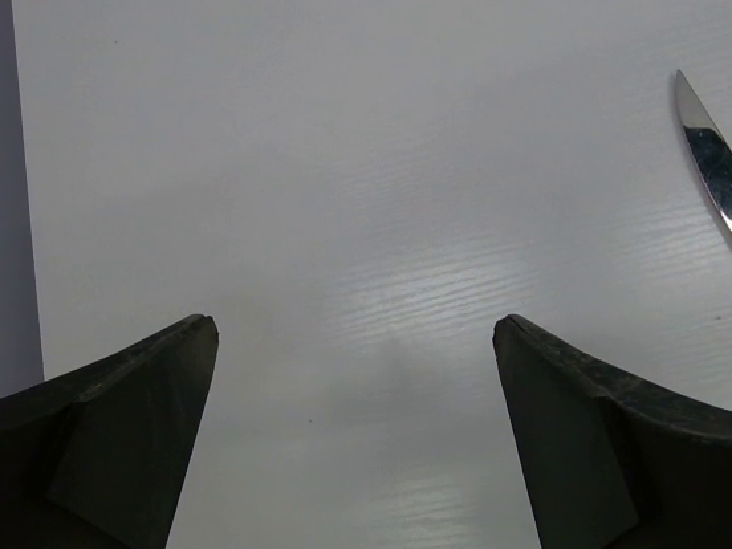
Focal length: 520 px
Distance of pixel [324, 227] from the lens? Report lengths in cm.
27.3 centimetres
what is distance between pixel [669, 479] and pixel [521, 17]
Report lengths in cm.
25.1 centimetres
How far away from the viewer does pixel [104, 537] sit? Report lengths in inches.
3.6 inches
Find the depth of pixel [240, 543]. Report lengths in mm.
265 millimetres
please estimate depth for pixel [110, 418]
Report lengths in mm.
94 millimetres
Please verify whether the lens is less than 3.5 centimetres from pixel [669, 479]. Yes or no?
no
